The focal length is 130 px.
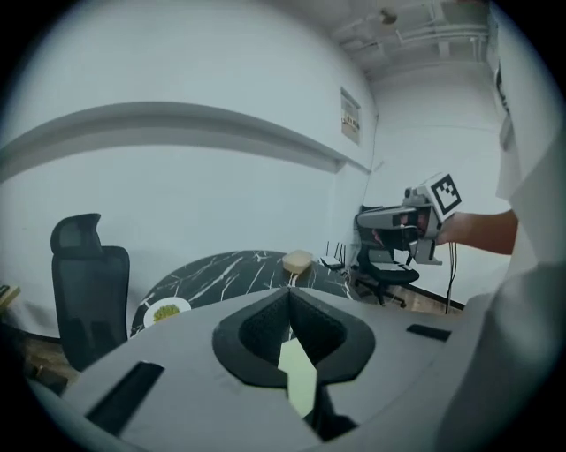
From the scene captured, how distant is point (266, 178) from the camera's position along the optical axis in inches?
35.04

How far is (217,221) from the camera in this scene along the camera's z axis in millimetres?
769

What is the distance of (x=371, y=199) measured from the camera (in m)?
1.550

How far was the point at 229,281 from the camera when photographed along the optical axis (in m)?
0.501

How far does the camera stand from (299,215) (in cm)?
114.0

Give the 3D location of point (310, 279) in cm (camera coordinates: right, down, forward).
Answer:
(11.3, 23.9, 55.0)

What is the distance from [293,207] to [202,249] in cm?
73.0

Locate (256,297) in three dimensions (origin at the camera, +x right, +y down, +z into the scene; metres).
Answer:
(-0.021, 0.054, 0.090)

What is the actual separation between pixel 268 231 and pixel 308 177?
581 mm

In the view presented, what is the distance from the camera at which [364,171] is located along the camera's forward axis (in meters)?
1.479

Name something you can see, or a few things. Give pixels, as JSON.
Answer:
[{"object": "green towel", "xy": [298, 377]}]

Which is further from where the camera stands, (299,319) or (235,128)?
(235,128)

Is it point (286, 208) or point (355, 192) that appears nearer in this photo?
point (286, 208)

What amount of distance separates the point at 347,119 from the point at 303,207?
1047 millimetres

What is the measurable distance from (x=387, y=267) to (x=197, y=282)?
1475mm

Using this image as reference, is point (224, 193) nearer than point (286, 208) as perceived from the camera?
Yes

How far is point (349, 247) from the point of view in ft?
5.475

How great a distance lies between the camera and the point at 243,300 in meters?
0.082
